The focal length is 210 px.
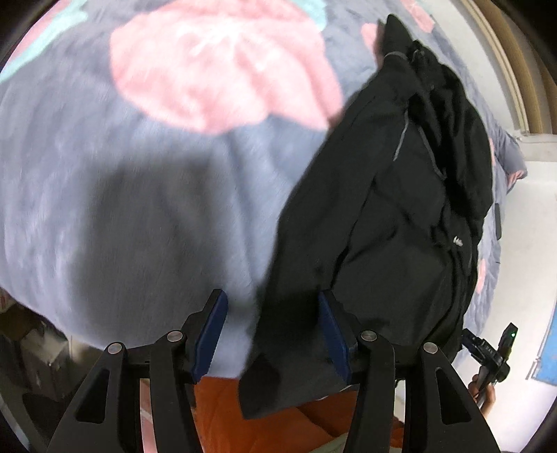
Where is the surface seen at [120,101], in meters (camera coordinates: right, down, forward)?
(-0.103, -0.092, 0.096)

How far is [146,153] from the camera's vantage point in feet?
0.353

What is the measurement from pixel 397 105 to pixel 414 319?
0.246m

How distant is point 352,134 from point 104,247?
199 mm

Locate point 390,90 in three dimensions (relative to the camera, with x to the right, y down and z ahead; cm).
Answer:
(13.2, -16.8, 17.8)

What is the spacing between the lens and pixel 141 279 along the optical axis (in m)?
0.109

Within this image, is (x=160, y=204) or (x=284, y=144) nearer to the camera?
(x=160, y=204)

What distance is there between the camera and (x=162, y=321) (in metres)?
0.115

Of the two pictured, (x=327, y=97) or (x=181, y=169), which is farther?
(x=327, y=97)

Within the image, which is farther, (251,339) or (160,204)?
(251,339)

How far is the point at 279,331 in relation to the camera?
0.462 feet

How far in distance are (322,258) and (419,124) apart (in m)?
0.247

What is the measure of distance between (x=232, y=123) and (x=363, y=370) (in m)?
0.152

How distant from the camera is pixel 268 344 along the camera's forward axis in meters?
0.142

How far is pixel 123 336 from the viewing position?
0.338 ft

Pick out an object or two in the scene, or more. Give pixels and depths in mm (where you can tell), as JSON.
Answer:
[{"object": "grey-blue bed blanket", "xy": [139, 195], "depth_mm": 108}, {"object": "white wall", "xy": [536, 244]}, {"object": "black jacket", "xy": [393, 216], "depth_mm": 175}]

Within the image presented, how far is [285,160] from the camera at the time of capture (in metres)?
0.143

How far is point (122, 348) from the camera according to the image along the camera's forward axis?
63 mm
